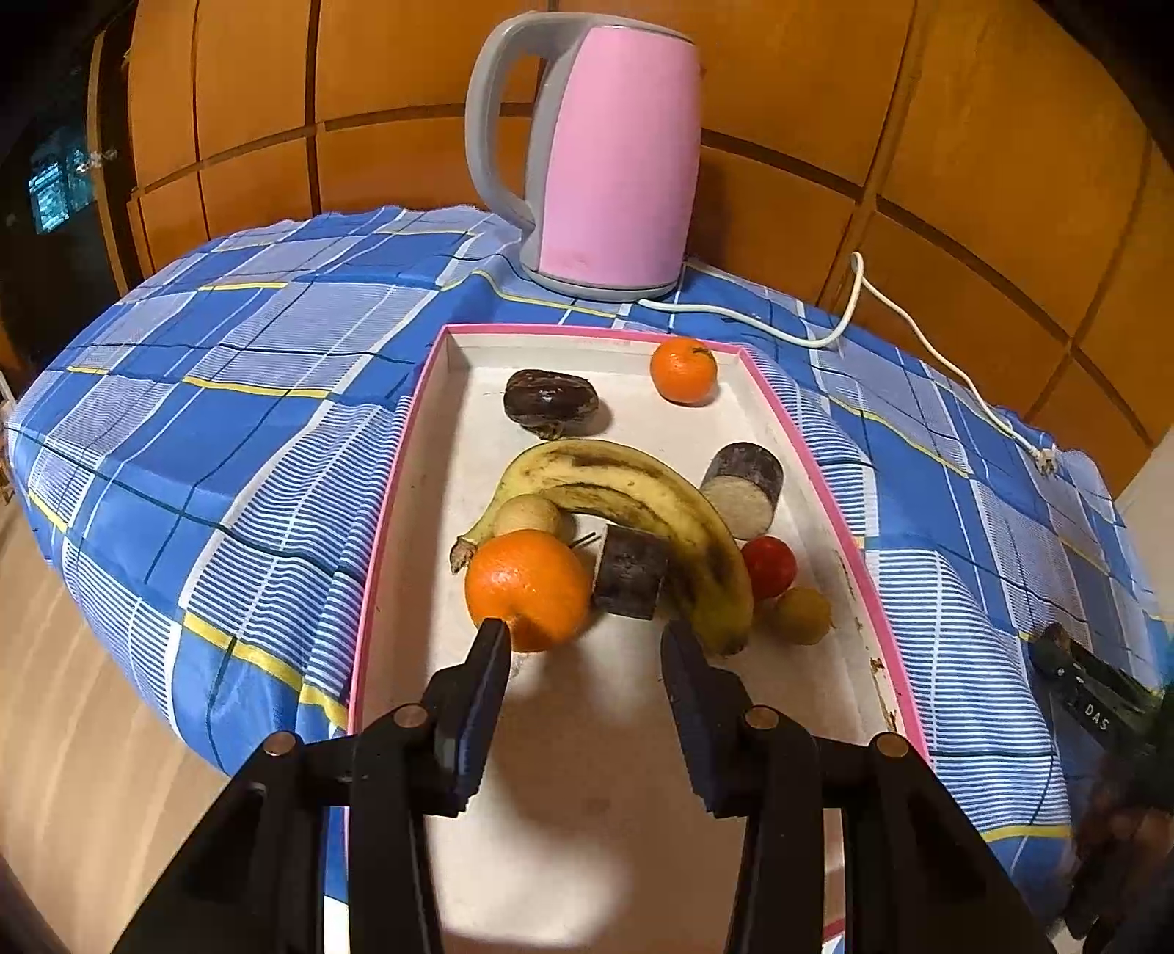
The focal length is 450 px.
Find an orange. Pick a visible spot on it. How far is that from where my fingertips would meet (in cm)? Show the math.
Where the fingertips would meet: at (583, 629), depth ≈ 13.1 cm
Orange: at (523, 577), depth ≈ 13.4 cm
Ahead = object depth - fingertip depth = 13.4 - 13.1 = 0.3 cm
Right of the fingertips ≈ -1.8 cm
Down from the fingertips ≈ -1.5 cm
Distance = √(ahead² + right² + down²) = √(0.3² + (-1.8)² + (-1.5)²) = 2.4 cm
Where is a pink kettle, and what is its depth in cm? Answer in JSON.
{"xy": [605, 210], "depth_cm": 27.8}
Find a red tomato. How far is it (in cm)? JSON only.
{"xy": [768, 558], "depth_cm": 16.7}
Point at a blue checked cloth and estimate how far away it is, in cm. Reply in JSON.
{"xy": [202, 455], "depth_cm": 19.2}
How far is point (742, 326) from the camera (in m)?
0.340
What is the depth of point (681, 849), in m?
0.114
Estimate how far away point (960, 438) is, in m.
0.321
